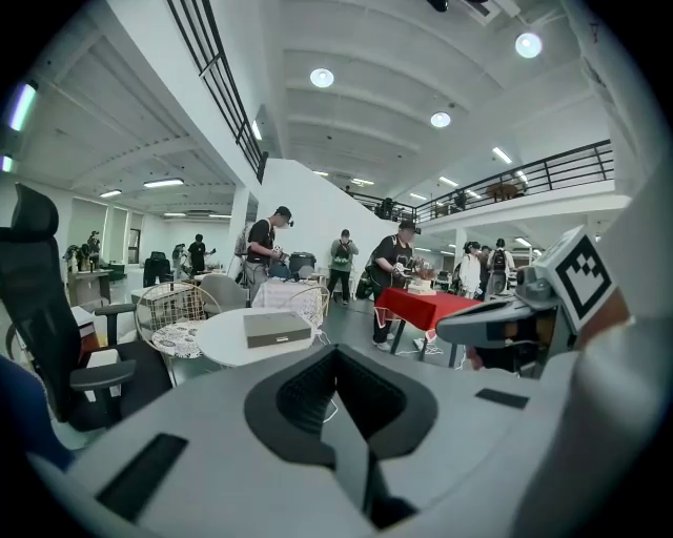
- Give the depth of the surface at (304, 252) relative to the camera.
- 3460 millimetres
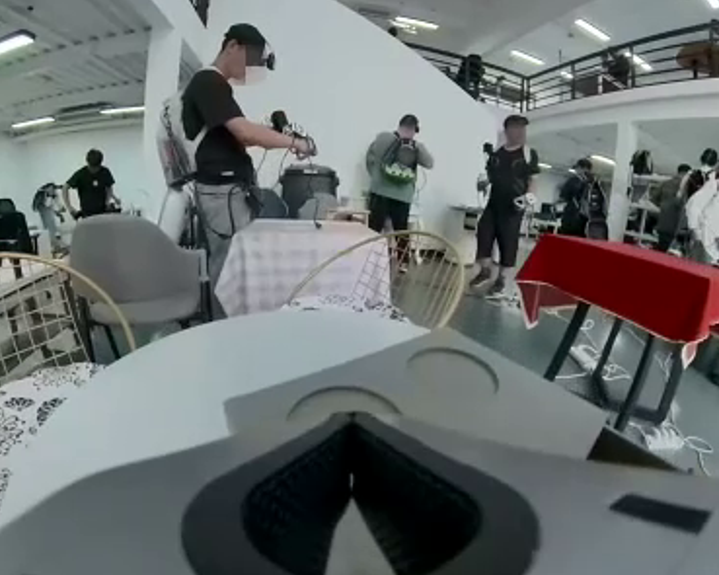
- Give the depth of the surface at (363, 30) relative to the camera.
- 2855 millimetres
